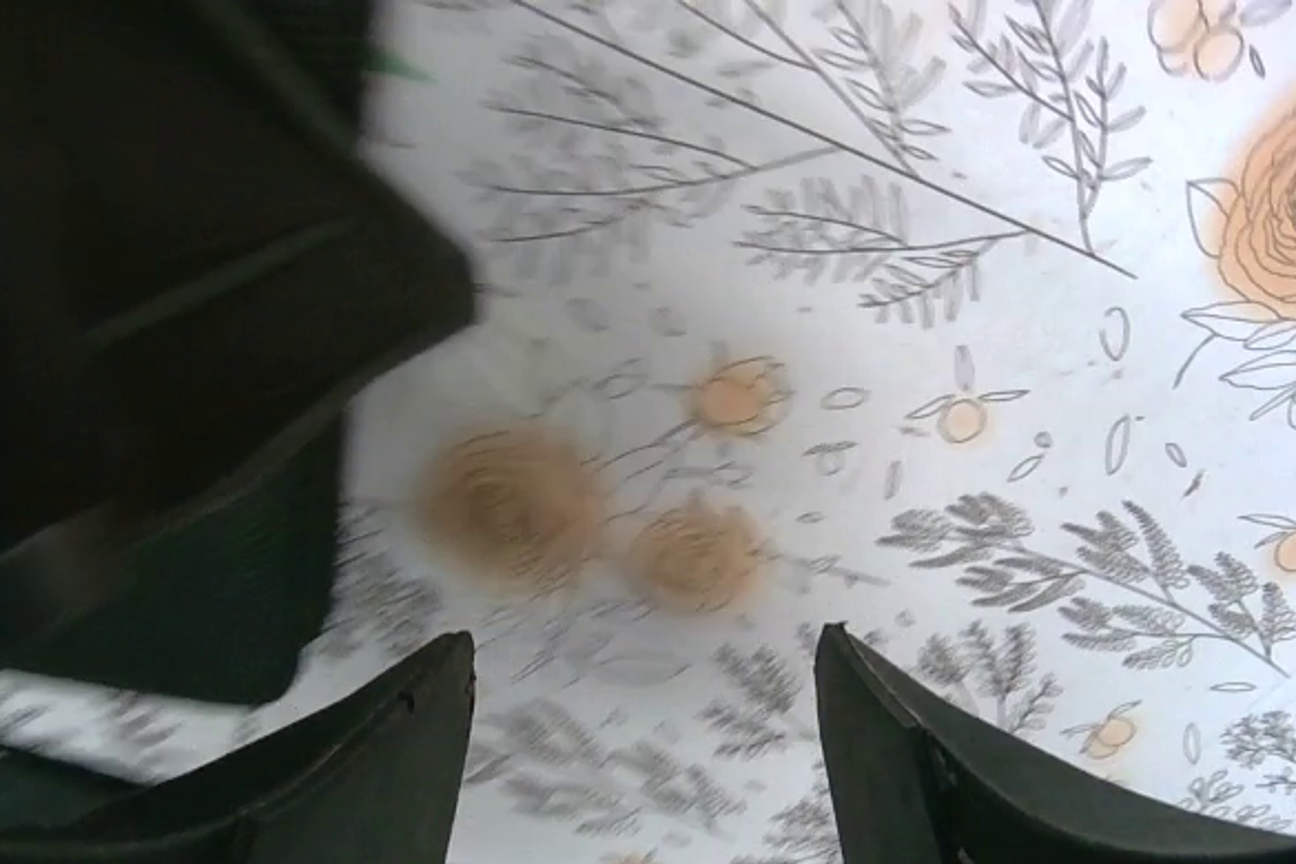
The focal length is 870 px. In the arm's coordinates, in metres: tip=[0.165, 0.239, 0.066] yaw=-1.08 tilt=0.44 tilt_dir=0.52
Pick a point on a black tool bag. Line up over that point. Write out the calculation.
Black tool bag: at (187, 271)
Going straight down, the gripper lands at: (649, 538)
Offset right in the image ≈ -0.052 m
Offset up in the image ≈ 0.066 m
Image right, in the arm's axes = (cos(yaw), sin(yaw)) = (cos(-1.08), sin(-1.08)) = (0.471, -0.882)
Image up, in the arm's axes = (-sin(yaw), cos(yaw)) = (0.882, 0.471)
Move = offset right × image right + offset up × image up = -0.052 × (0.471, -0.882) + 0.066 × (0.882, 0.471) = (0.034, 0.077) m
Target = tip + move = (0.165, 0.239) + (0.034, 0.077) = (0.199, 0.316) m
Distance to move = √(0.034² + 0.077²) = 0.084 m
Lined up already (within 0.02 m)? 0.084 ≥ 0.02, so no
